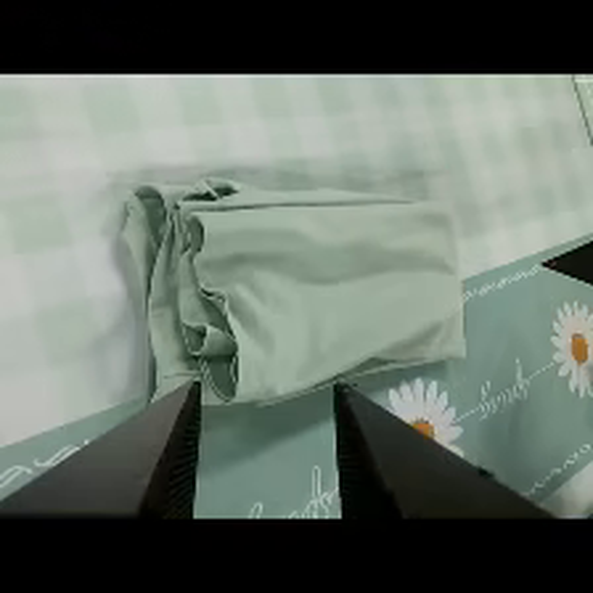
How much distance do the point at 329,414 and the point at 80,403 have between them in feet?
0.706

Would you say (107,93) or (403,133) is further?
(403,133)

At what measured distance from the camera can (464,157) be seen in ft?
2.334

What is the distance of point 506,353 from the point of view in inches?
27.65

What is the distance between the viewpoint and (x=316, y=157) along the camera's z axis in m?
0.584

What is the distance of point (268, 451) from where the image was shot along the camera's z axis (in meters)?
0.506

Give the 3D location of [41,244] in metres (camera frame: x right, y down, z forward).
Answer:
(-0.159, -0.042, 0.429)

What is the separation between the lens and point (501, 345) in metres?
0.699

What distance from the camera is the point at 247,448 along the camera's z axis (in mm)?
495

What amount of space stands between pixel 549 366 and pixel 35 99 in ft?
2.009

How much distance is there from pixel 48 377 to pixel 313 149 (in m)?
0.312

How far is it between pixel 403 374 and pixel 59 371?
322mm

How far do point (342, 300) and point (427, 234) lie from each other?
0.149 metres

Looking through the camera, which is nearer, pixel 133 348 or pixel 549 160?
pixel 133 348

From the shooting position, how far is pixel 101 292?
44.9cm

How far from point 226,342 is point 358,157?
0.810 ft

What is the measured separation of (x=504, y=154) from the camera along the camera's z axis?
0.756m

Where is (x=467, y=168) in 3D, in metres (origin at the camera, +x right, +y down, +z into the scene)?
(0.213, -0.155, 0.711)

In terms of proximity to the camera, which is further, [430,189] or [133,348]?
[430,189]

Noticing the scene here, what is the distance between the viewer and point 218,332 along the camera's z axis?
0.477 meters

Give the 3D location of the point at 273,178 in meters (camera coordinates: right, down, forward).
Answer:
(-0.002, -0.111, 0.551)
